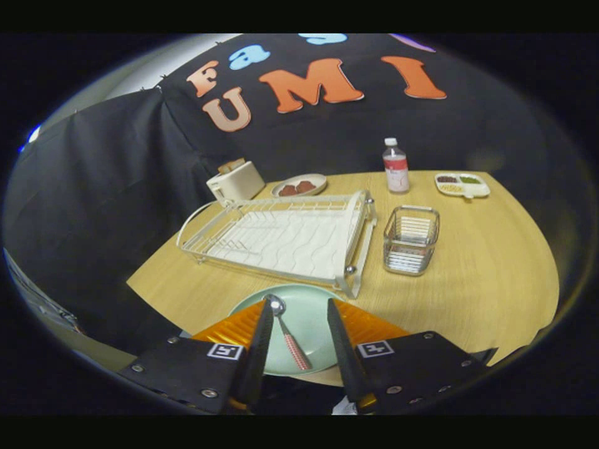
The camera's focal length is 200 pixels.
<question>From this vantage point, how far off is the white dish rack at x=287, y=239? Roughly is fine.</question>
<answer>48cm.</answer>
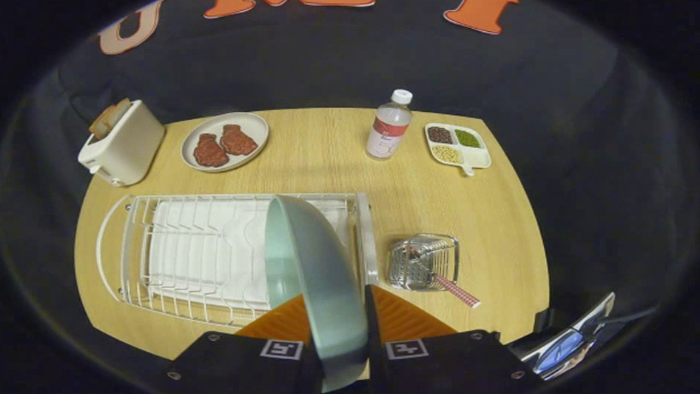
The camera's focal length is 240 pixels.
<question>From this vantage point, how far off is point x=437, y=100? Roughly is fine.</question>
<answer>59cm.</answer>
